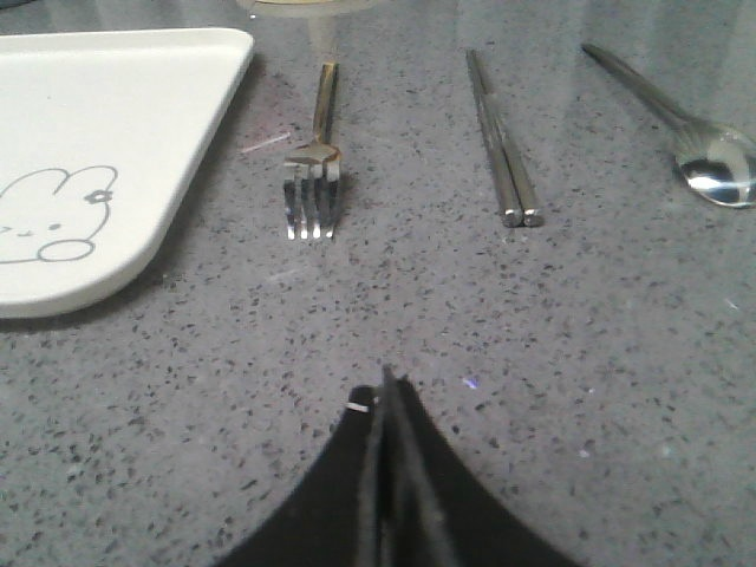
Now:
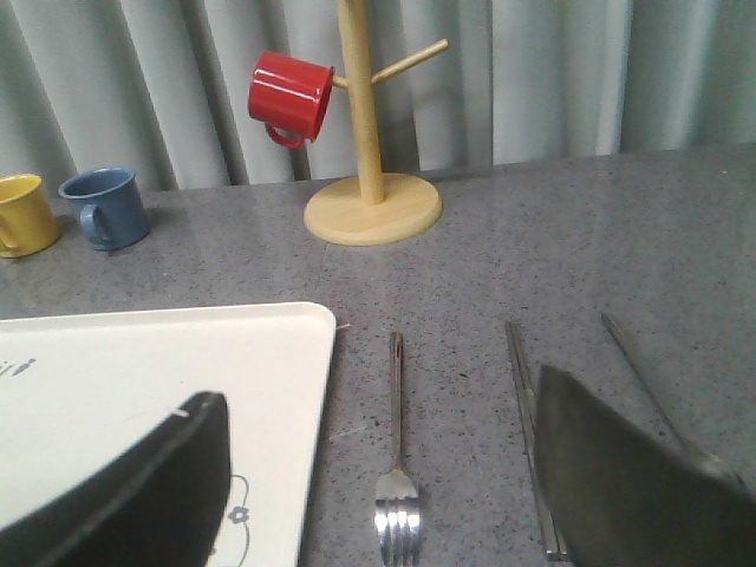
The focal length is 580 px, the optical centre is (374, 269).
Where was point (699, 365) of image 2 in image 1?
[700, 78]
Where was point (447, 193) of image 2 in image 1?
out of view
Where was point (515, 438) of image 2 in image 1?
[471, 136]
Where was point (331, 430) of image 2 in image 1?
[237, 134]
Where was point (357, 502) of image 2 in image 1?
[261, 188]
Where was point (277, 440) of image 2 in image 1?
[163, 139]
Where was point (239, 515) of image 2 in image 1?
[99, 197]
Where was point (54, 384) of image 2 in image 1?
out of view
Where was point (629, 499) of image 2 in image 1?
on the gripper
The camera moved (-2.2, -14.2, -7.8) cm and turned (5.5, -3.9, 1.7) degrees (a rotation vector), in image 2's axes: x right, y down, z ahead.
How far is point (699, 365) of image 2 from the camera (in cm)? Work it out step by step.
Same point in image 1: (700, 78)
Lens distortion: small
Without the rotation = (700, 78) rotated by (-5.5, 3.9, -1.7) degrees = (739, 121)
Disparity in y = 121 − 365 = -244 px
Pixels from centre = 121 − 269 = -148 px
Depth = (focal length × move down − pixels from centre × move ahead) / disparity = (580 × (-14.2) − (-148) × (-7.8)) / (-244) = (-8236 − 1154.4) / (-244) = -9390.4 / (-244) = 38.5 cm
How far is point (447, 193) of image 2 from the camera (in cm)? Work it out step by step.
Same point in image 1: out of view, so can't triangulate
Depth by eye ≈ 64.3 cm
